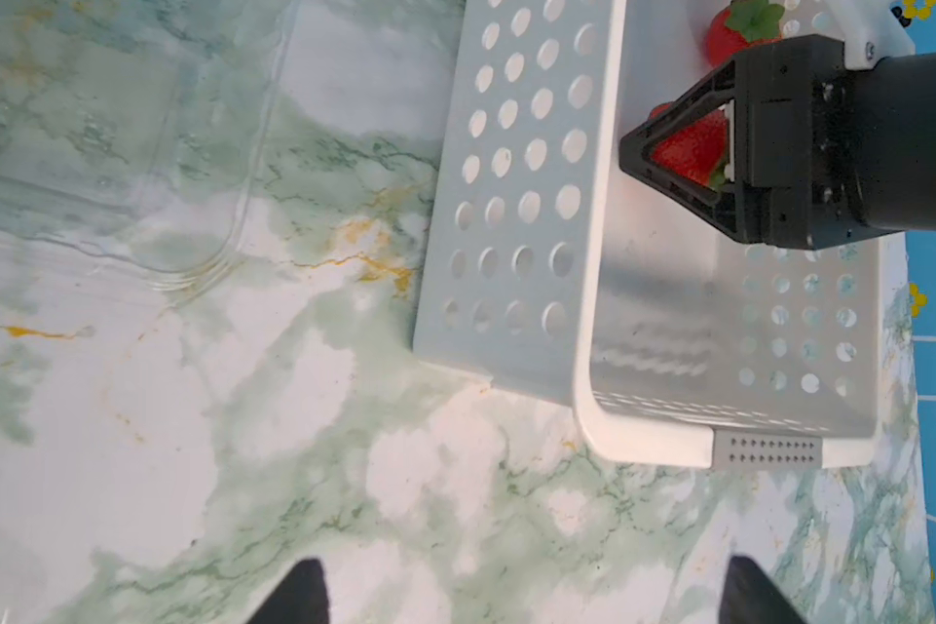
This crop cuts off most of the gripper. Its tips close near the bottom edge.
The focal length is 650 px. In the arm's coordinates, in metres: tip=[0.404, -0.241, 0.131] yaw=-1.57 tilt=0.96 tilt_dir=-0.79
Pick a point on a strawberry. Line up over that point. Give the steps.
Strawberry: at (744, 23)
Where the gripper would land: (208, 473)
Gap right in the image ≈ 0.237 m
Gap up in the image ≈ 0.177 m
Image right, in the arm's axes = (cos(yaw), sin(yaw)) = (cos(-1.57), sin(-1.57)) = (0.001, -1.000)
Image up, in the arm's axes = (-sin(yaw), cos(yaw)) = (1.000, 0.001)
Move = gap right × image right + gap up × image up = 0.237 × (0.001, -1.000) + 0.177 × (1.000, 0.001) = (0.177, -0.237) m
New position = tip + move = (0.404, -0.241) + (0.177, -0.237) = (0.581, -0.478) m
Distance to move = √(0.177² + (-0.237)²) = 0.296 m
Lined up before the move (within 0.02 m)? 0.296 ≥ 0.02, so no
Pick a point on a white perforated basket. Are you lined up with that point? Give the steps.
White perforated basket: at (705, 344)
Where the gripper would land: (208, 473)
Gap right in the image ≈ 0.250 m
Gap up in the image ≈ 0.026 m
Image right, in the arm's axes = (cos(yaw), sin(yaw)) = (cos(-1.57), sin(-1.57)) = (0.001, -1.000)
Image up, in the arm's axes = (-sin(yaw), cos(yaw)) = (1.000, 0.001)
Move = gap right × image right + gap up × image up = 0.250 × (0.001, -1.000) + 0.026 × (1.000, 0.001) = (0.026, -0.250) m
New position = tip + move = (0.404, -0.241) + (0.026, -0.250) = (0.430, -0.491) m
Distance to move = √(0.026² + (-0.250)²) = 0.251 m
Lined up (within 0.02 m)? 0.251 ≥ 0.02, so no
